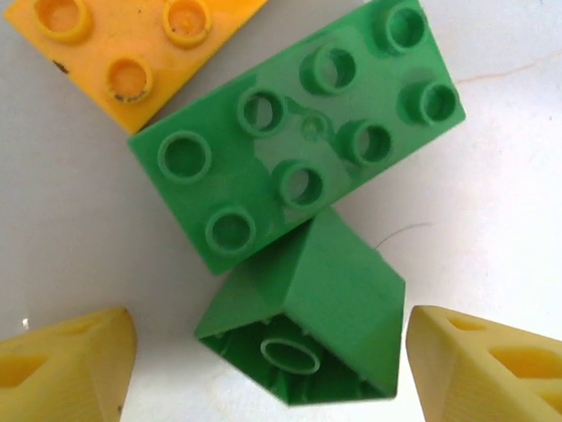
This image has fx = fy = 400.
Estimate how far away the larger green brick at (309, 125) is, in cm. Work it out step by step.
Physical span ≈ 6.4 cm
Endpoints: (170, 208), (437, 51)
Span in pixels = √((437 - 170)² + (208 - 51)²) = 310 px
Distance from the camera = focal length · physical span / span in pixels = 400 · 6.4 / 310 = 8.3 cm
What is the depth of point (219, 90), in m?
0.074
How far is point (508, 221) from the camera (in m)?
0.116
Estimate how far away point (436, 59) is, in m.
0.082
